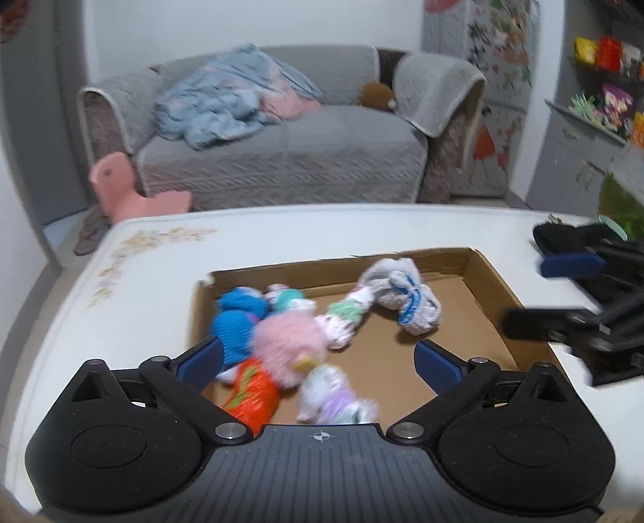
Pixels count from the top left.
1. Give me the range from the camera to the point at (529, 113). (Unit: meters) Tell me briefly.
Roughly 1.181 m from the viewpoint.
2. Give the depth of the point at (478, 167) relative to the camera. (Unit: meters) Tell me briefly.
Looks like 1.401 m.
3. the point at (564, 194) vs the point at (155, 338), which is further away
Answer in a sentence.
The point at (564, 194) is farther.
